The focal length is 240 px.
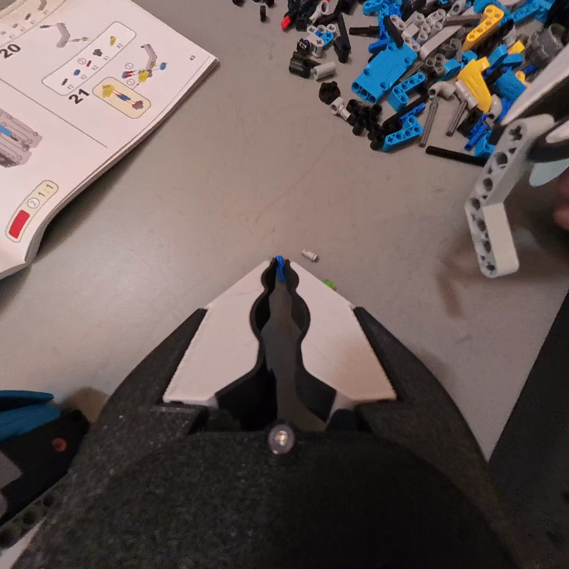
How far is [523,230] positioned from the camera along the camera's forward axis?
0.580 ft

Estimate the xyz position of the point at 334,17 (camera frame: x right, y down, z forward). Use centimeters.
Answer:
(4.0, -21.0, 18.8)

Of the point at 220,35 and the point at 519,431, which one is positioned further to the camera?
the point at 220,35

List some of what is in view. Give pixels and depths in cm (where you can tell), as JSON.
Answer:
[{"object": "small blue plastic pin", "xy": [280, 268]}, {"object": "grey tabletop", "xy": [215, 215], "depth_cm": 15.7}]

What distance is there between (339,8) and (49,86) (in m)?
0.22

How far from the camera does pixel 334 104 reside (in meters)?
0.17

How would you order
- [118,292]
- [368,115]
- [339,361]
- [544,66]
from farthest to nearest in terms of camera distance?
1. [544,66]
2. [368,115]
3. [118,292]
4. [339,361]

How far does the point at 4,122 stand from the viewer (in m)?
0.14

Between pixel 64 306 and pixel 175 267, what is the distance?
6.5cm

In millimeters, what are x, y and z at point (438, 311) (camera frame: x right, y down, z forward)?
(104, 18, 161)

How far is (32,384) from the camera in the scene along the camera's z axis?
0.13m

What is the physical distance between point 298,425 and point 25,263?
184 millimetres

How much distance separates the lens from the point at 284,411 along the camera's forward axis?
14.2cm

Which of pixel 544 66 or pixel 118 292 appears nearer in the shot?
pixel 118 292

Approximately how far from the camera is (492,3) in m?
0.19

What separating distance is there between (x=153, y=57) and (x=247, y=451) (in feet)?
0.79

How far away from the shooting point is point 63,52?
0.524 feet

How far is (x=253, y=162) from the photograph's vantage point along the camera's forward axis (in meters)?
0.17
